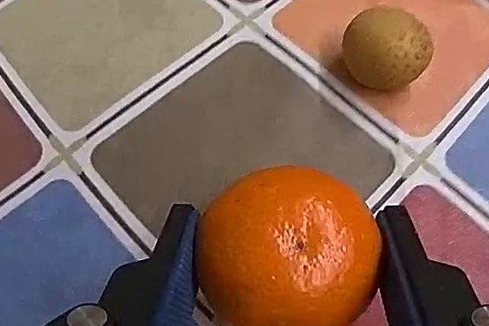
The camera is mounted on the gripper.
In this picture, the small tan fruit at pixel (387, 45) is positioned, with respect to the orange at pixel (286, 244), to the right.
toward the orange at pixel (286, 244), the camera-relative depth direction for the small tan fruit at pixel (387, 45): closer
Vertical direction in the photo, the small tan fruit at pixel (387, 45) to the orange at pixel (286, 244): down.
